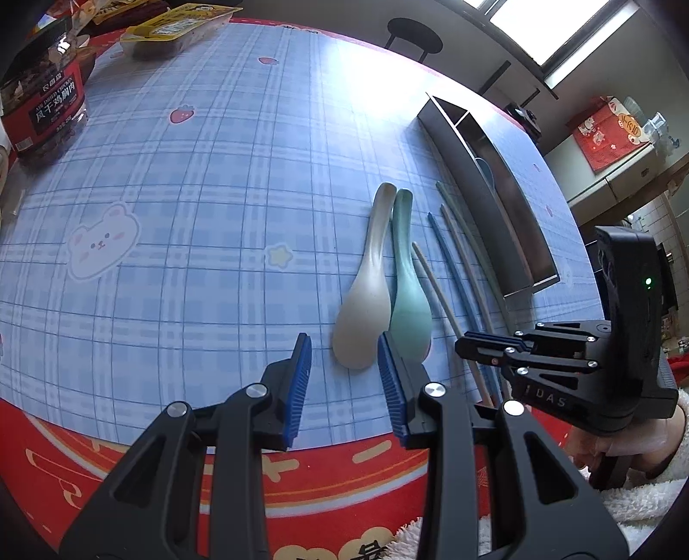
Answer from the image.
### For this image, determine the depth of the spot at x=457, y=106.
about 30.6 centimeters

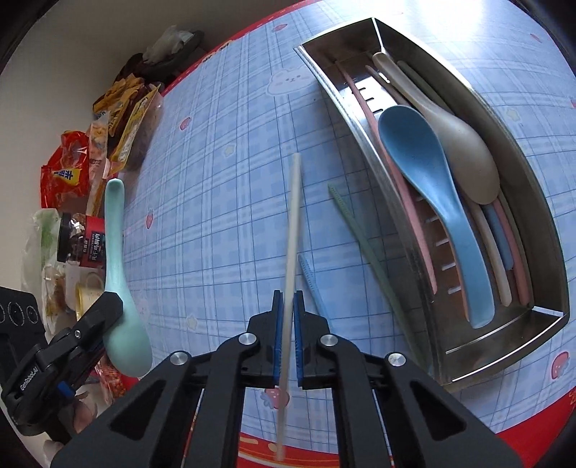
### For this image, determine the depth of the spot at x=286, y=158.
about 18.2 centimeters

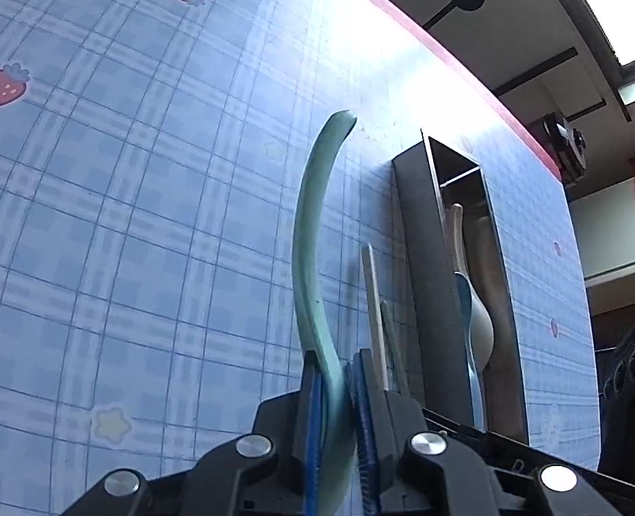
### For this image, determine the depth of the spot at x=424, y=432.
about 8.0 centimeters

